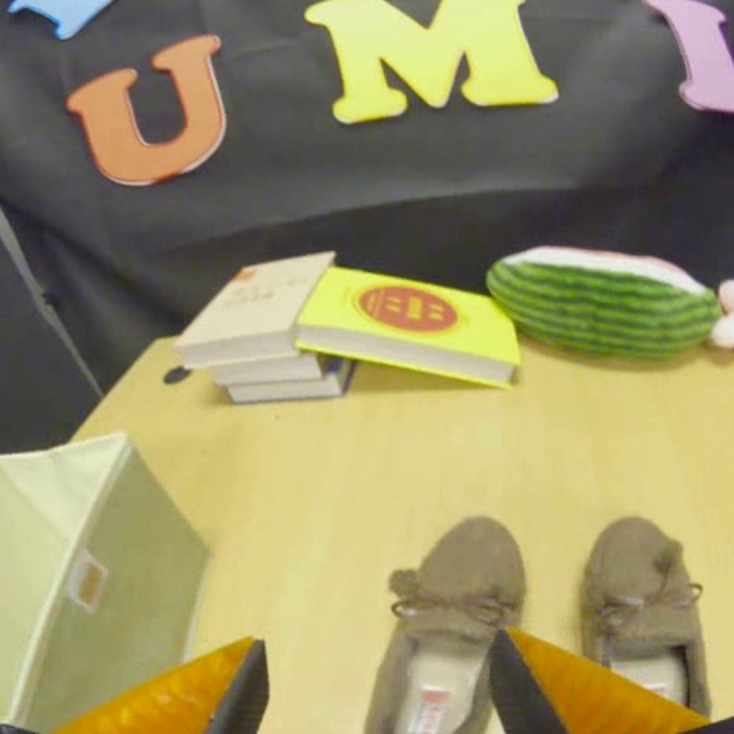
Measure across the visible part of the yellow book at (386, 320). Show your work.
Real size ≈ 27.2 cm
Endpoints: (304, 304), (517, 346)
Apparent size = sqrt((517 - 304)^2 + (346 - 304)^2) = 217 px
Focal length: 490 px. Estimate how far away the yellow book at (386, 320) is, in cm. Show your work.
Depth = focal length * real size / apparent size = 490 * 27.2 / 217 = 61.4 cm
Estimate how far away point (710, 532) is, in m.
0.350
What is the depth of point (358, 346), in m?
0.572
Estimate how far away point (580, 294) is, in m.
0.533
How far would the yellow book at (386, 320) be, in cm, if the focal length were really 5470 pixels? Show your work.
Depth = focal length * real size / apparent size = 5470 * 27.2 / 217 = 685.6 cm
